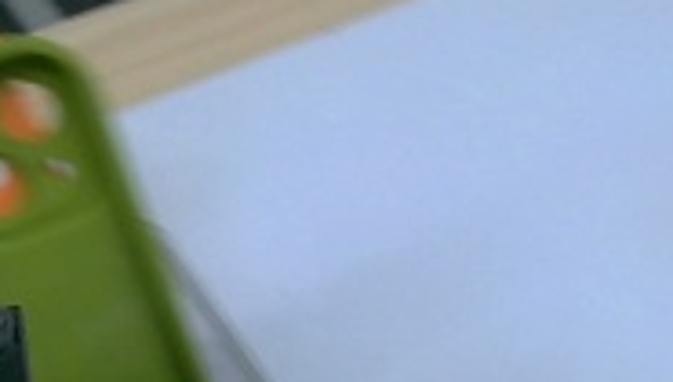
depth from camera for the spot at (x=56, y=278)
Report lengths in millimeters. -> Somewhere near 173 millimeters.
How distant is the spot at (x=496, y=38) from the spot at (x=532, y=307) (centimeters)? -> Just about 15.6 centimeters.
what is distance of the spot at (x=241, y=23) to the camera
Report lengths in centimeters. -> 42.2 centimeters.
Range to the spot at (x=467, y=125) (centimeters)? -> That's 34.9 centimeters.
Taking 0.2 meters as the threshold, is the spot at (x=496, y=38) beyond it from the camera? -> Yes
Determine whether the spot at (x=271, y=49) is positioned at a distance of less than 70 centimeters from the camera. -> Yes
